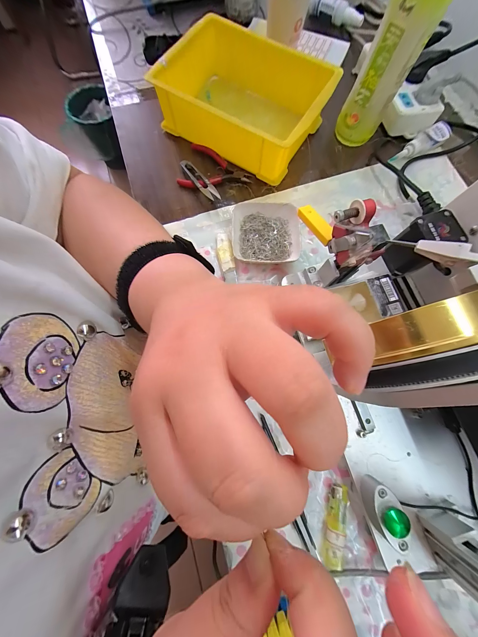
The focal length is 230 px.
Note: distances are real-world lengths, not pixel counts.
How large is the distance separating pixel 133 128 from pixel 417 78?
19.33 inches

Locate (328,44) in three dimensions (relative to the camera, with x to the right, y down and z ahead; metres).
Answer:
(0.175, -0.539, 0.451)

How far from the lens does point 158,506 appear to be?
208mm

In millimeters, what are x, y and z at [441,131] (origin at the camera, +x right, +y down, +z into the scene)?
(334, -311, 385)

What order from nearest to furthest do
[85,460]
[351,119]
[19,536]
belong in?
[19,536] < [85,460] < [351,119]

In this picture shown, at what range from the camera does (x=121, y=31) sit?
452mm

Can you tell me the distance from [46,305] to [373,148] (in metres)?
0.528

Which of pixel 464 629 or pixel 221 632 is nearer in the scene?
pixel 221 632

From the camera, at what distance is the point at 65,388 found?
0.145 meters

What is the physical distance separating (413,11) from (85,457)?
0.541 meters

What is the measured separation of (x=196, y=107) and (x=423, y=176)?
383mm

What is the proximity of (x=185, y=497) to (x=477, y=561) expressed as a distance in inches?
11.40

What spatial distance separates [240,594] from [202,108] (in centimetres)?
45.6

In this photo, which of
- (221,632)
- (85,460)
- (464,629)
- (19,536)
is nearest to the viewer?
(221,632)

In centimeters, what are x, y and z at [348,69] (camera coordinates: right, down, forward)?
(21.4, -49.1, 45.2)

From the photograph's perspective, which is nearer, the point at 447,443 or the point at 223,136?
the point at 447,443

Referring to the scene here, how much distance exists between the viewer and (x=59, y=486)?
0.457 feet

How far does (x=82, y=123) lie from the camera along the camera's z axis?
942mm

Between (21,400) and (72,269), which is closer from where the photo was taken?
(21,400)

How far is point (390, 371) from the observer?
0.420 ft

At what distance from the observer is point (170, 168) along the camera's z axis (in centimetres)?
37.4

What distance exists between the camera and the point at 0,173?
141 mm

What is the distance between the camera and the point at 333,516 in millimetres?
258
